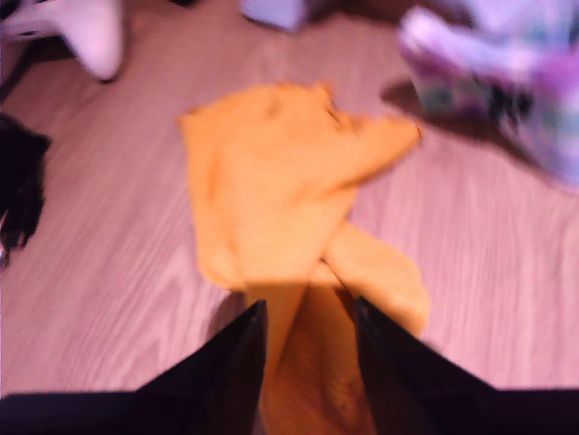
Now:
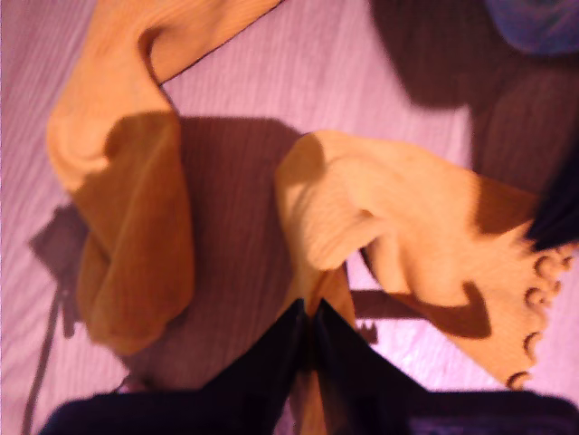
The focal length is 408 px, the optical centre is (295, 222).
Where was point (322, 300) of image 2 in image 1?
on the gripper
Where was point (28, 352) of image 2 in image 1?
out of view
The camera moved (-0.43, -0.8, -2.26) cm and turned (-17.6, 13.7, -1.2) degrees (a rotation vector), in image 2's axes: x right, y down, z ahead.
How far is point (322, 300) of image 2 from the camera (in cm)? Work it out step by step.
In image 1: it moves with the camera, so can't triangulate
Depth by eye ≈ 12.7 cm
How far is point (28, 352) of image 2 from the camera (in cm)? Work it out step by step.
In image 1: out of view, so can't triangulate
Depth by eye ≈ 19.9 cm
